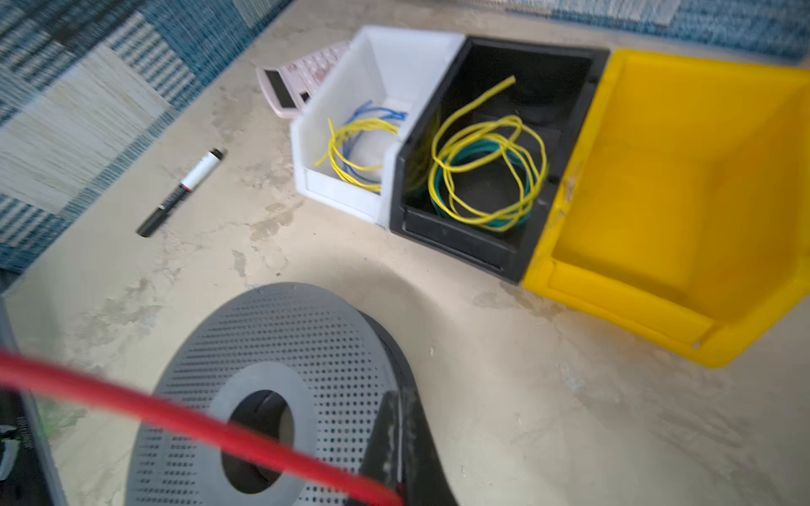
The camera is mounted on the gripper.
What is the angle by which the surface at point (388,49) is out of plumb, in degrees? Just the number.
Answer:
11
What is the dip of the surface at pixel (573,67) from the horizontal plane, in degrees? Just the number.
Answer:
77
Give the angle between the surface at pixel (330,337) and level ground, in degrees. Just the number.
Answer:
1
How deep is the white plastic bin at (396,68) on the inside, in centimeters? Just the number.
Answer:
7
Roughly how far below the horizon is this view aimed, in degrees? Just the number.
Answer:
63
